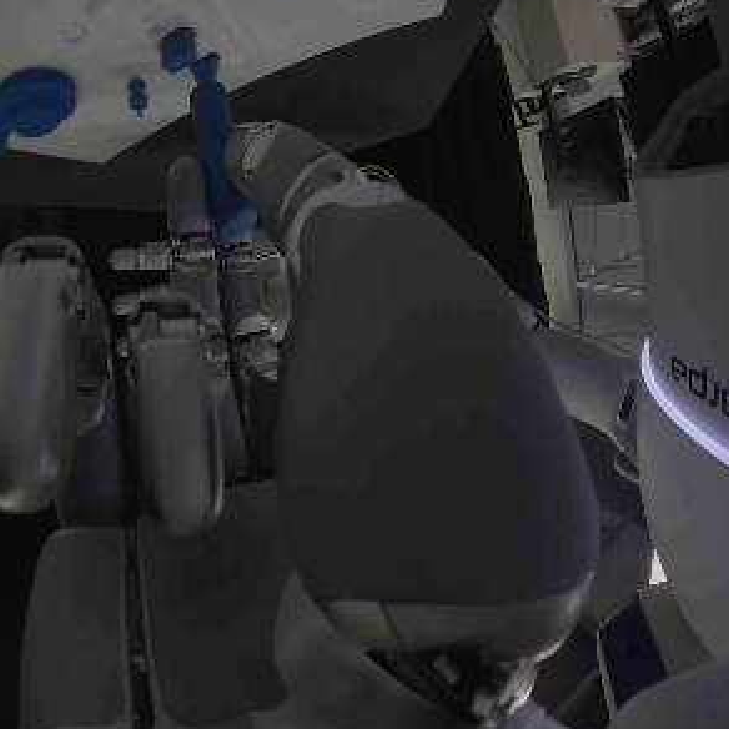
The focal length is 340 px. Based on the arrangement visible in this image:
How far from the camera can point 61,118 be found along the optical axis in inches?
5.56

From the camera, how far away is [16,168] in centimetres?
18.0

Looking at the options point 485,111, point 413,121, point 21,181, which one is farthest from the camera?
point 485,111

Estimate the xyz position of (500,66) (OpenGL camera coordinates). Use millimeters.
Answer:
(570, 879, -1038)

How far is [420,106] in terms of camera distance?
473 millimetres

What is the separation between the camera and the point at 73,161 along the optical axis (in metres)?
0.228

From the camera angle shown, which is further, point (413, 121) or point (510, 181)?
point (510, 181)

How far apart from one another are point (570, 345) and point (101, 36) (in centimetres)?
61.4

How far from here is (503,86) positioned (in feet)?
3.470

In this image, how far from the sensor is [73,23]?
0.094m

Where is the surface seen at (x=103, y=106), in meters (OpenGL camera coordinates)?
(-0.205, 0.157, -0.177)

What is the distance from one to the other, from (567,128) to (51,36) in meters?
1.707

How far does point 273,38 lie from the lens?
192mm

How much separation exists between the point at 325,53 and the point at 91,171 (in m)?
0.285

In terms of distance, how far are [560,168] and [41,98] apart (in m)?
1.648

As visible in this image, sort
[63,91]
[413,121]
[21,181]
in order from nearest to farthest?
[63,91] < [21,181] < [413,121]

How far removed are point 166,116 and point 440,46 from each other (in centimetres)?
29.4

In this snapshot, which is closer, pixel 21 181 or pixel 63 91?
pixel 63 91

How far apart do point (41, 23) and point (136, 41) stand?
0.064 m

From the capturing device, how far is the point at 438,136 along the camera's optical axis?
110.1 cm

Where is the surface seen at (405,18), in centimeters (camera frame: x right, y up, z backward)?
(4.5, 23.0, -22.2)

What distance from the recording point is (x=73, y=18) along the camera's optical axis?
0.091 metres

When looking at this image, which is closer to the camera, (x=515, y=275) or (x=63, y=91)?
(x=63, y=91)
